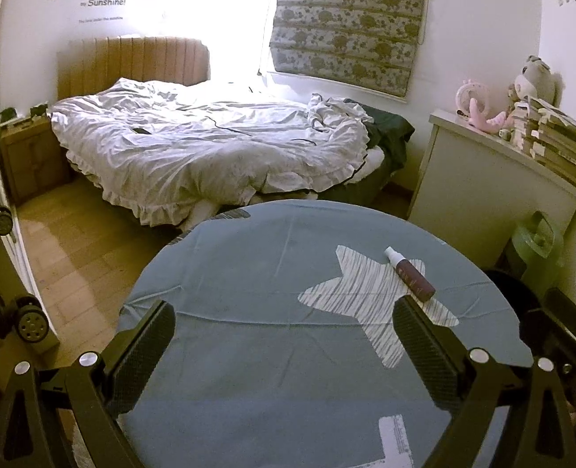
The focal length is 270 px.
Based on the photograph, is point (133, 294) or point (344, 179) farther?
point (344, 179)

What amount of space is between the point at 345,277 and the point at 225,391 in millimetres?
225

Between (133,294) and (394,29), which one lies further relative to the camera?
(394,29)

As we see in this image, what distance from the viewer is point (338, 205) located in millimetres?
533

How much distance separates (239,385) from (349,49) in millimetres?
2185

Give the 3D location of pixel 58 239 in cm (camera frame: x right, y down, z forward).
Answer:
(-120.2, 4.2, 105.1)

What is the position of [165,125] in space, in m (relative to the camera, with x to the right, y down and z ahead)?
(-0.690, -0.611, 1.343)

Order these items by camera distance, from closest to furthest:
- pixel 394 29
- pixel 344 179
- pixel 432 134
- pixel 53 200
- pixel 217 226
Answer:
pixel 217 226 → pixel 432 134 → pixel 344 179 → pixel 53 200 → pixel 394 29

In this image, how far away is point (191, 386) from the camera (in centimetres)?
21.2

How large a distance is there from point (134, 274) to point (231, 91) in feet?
6.252

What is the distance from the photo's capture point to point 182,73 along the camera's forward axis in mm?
2223

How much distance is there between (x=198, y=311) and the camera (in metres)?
0.283

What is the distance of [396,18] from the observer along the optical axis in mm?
1385

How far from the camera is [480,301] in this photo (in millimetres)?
353

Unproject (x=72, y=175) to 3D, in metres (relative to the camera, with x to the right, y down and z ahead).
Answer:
(-1.530, -0.401, 1.460)

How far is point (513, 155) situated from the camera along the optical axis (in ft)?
1.878

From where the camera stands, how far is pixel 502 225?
0.674 meters

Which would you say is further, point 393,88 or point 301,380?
point 393,88

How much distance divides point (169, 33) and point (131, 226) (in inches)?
81.42

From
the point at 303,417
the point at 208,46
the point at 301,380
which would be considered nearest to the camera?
the point at 303,417

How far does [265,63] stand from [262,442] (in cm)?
259.3

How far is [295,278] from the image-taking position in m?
0.354

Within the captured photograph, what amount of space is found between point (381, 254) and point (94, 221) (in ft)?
4.740
